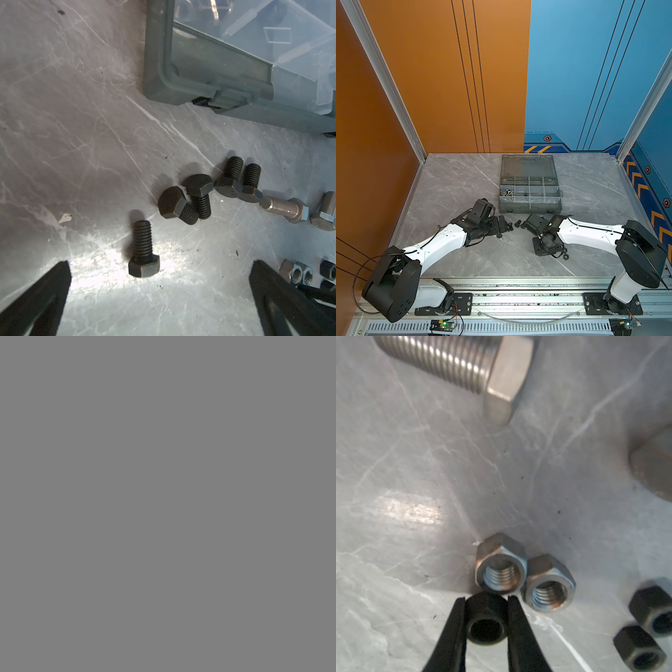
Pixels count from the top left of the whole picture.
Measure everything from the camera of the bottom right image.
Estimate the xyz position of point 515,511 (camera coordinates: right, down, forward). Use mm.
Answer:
(5, 3, 91)

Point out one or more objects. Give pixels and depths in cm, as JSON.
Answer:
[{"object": "table", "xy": [340, 539], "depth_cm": 8.9}]

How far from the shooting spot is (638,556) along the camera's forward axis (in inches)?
4.11

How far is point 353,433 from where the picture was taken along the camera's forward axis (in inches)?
2.86

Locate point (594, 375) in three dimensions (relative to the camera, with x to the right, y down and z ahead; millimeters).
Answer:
(33, -45, 73)

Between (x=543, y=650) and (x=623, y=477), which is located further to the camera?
(x=543, y=650)

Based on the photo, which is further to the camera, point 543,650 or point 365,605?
point 543,650

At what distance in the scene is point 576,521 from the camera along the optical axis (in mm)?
95

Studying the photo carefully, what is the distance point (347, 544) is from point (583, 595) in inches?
5.09

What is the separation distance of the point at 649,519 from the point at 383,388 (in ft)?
0.421

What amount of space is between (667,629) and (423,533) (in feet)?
0.442

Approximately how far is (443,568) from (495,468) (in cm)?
5.7

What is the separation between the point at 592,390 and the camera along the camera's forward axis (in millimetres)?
74

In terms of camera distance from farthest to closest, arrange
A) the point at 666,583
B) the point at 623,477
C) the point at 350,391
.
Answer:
the point at 666,583, the point at 623,477, the point at 350,391

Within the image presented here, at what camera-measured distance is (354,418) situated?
2.79 inches

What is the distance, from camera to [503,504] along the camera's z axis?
0.292 ft

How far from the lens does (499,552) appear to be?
8.6 centimetres

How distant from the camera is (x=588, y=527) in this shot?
0.316ft
